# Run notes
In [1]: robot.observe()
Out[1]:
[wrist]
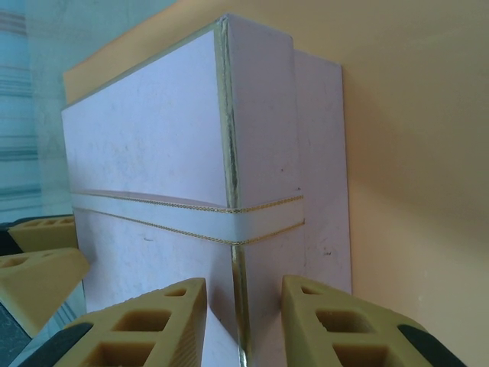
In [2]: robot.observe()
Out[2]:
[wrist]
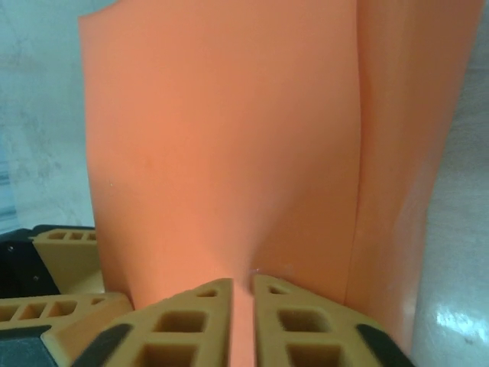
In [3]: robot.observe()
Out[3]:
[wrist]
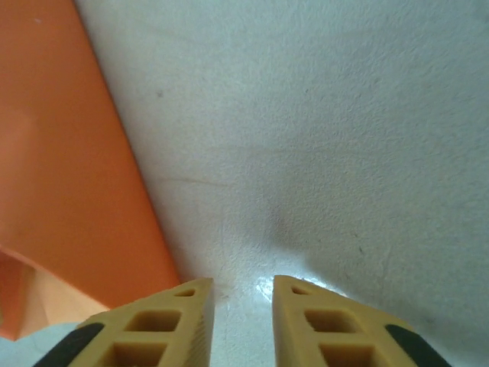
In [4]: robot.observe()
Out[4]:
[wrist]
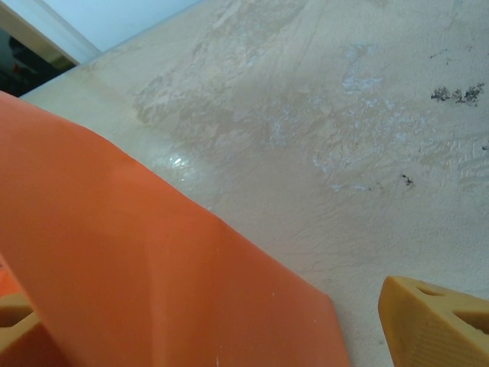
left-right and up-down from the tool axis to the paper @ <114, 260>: Left: 3 centimeters / up: 3 centimeters
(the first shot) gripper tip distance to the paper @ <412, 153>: 8 centimeters
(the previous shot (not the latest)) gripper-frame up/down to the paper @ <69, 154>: Up: 3 centimeters
